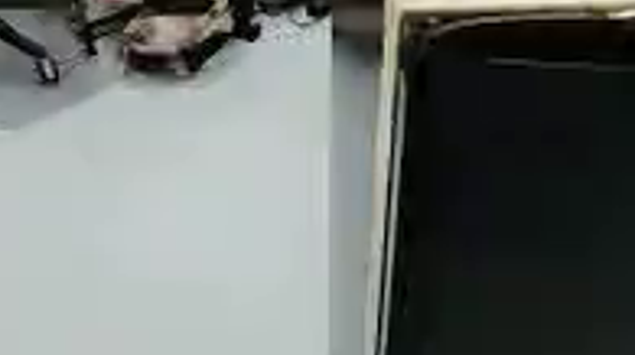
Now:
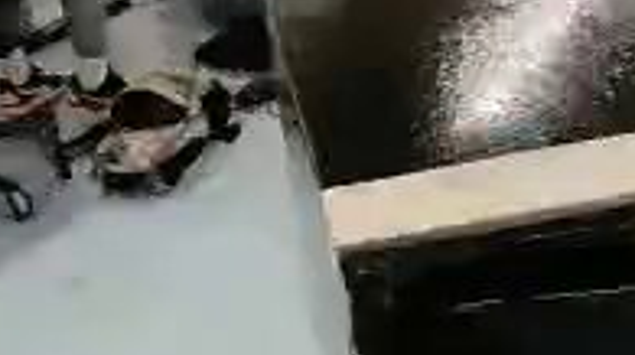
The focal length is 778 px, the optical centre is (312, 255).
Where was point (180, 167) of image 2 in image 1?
[202, 57]
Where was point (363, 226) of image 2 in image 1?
out of view
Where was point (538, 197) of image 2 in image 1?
out of view
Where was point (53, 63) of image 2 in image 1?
out of view
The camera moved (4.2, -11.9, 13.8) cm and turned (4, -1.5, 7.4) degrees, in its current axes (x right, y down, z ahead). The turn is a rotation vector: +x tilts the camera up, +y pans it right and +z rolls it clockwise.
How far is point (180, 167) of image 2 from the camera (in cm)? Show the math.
Match in image 1: (202, 57)
Lens distortion: small
With the camera's turn undone = (202, 57) rotated by (-4, 1.5, -7.4) degrees = (203, 129)
Disparity in y = 129 - 167 = -38 px
Pixels from centre = 129 - 255 = -126 px
Depth = (focal length · move down - pixels from centre · move ahead) / disparity = (778 · (-11.9) - (-126) · 13.8) / (-38) = (-9258.2 - (-1738.8)) / (-38) = -7519.4 / (-38) = 197.9 cm
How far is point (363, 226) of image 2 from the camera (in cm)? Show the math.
Match in image 1: out of view, so can't triangulate
Depth by eye ≈ 35.4 cm
